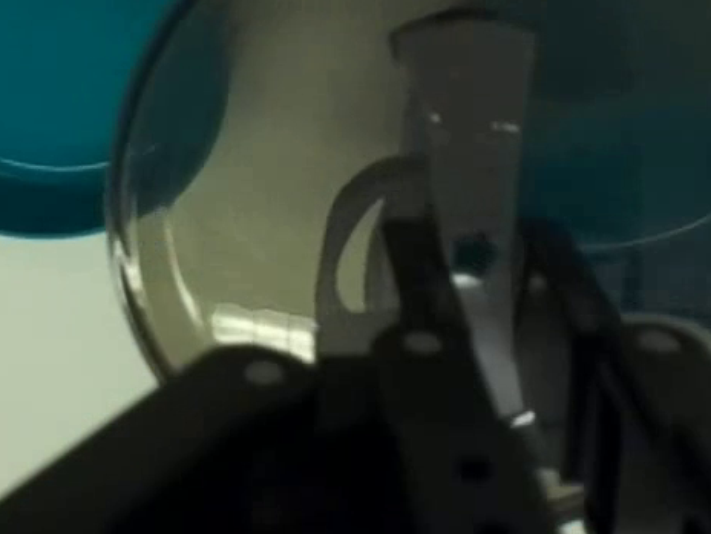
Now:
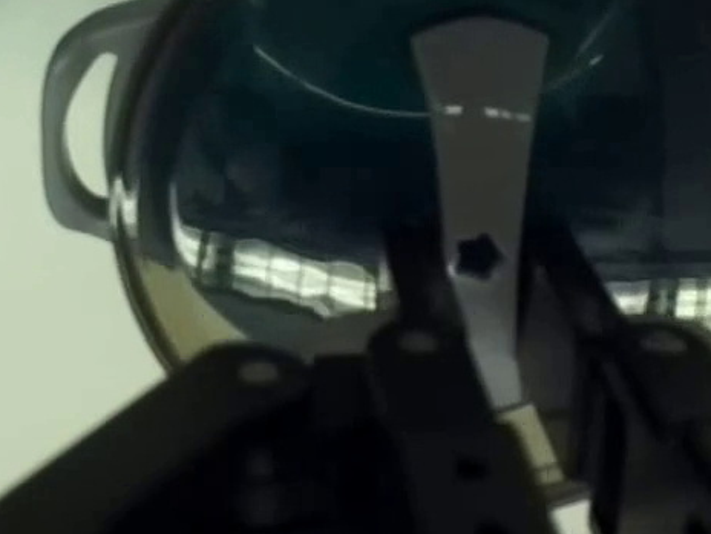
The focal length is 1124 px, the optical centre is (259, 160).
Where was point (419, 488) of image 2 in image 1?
on the gripper
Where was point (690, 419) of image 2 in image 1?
on the gripper
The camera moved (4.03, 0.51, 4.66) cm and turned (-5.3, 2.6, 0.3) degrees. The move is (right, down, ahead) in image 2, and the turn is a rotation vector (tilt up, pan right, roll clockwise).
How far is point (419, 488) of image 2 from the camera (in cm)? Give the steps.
Match in image 1: it moves with the camera, so can't triangulate
Depth ≈ 9.5 cm
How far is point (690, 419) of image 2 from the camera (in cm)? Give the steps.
Match in image 1: it moves with the camera, so can't triangulate
Depth ≈ 11.0 cm
